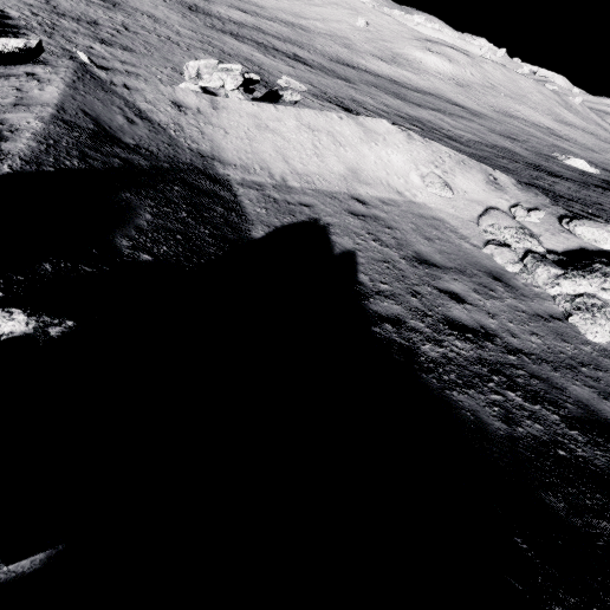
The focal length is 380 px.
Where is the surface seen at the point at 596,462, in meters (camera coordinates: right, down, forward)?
(3.42, 1.83, 4.82)

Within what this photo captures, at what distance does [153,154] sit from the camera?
7.93 metres

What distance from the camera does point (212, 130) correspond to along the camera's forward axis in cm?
995

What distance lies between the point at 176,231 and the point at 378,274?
12.5 feet

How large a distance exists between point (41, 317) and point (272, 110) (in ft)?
34.2

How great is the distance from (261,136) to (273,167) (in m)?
1.41

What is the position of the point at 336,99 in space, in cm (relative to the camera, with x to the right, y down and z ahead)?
(360, -2409, 4263)

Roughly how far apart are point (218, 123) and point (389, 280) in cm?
690

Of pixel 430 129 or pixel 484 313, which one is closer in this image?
pixel 484 313

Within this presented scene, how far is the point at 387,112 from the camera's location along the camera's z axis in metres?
46.0

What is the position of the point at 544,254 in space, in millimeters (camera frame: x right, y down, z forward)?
(6027, -1321, 9823)

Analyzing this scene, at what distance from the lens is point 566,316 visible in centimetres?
804

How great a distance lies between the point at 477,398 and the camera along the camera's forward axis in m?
5.25

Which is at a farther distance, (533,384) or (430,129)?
(430,129)

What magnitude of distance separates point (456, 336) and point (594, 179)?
5848 centimetres

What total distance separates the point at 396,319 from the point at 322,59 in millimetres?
72144

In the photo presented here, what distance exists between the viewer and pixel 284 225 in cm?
789

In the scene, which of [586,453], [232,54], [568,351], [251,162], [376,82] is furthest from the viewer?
[376,82]

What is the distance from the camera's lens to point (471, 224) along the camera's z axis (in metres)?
11.0

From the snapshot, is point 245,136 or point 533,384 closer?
point 533,384

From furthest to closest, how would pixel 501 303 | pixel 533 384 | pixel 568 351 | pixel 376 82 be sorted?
pixel 376 82
pixel 501 303
pixel 568 351
pixel 533 384

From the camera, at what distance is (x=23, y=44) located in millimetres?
9280

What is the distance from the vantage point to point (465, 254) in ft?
30.5
